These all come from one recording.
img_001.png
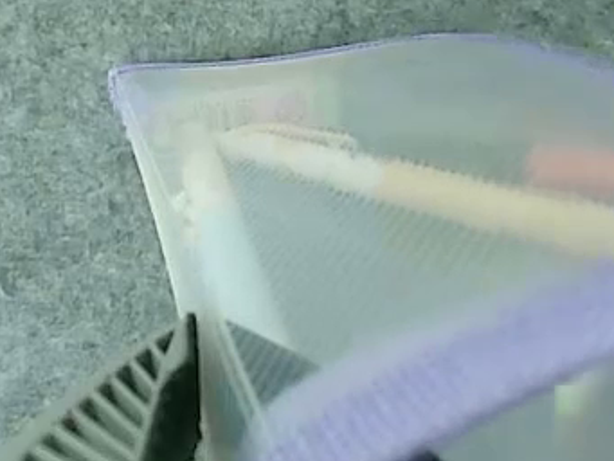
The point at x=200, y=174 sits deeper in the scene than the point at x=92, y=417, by 0.12 m.
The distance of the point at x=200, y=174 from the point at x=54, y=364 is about 0.08 m.
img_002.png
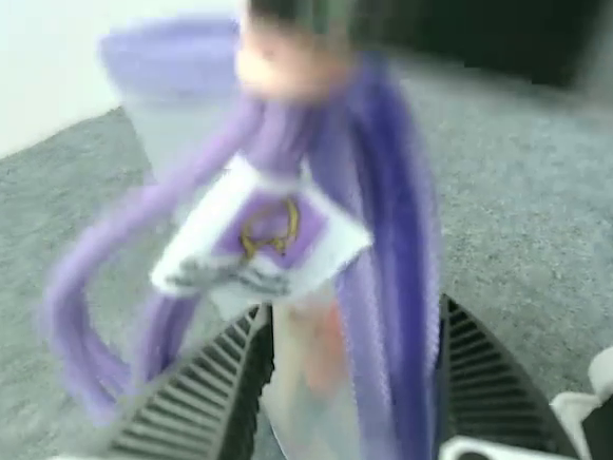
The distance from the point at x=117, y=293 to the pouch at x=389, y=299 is 0.28 m.
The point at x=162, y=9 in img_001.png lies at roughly 0.28 m from the camera.
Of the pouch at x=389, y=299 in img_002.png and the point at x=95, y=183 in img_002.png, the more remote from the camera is the point at x=95, y=183 in img_002.png.
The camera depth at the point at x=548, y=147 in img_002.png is 0.49 m.
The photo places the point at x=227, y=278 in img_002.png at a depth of 0.10 m.
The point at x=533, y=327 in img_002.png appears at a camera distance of 0.32 m.
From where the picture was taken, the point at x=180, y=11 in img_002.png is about 0.58 m away.
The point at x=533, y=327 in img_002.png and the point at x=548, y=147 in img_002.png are 0.25 m apart.
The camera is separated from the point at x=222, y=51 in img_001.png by 0.28 m.
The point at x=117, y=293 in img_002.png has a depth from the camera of 0.34 m.
